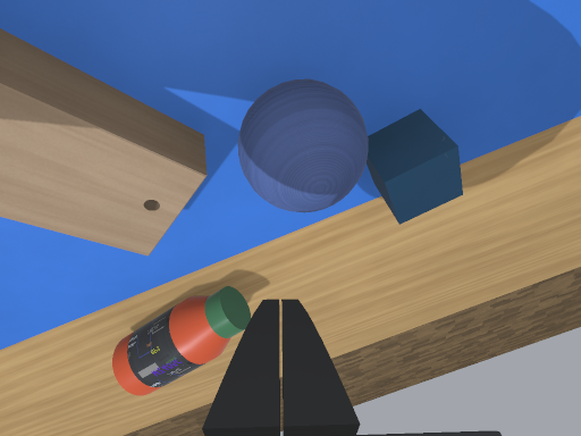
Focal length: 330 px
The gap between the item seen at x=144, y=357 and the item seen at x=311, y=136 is 9.0 cm.
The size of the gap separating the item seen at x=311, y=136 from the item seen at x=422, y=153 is 1.4 cm.
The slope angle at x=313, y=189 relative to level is 7°.
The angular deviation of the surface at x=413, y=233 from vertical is 90°.
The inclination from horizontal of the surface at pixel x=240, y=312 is 90°.
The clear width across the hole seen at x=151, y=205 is 0.6 cm.
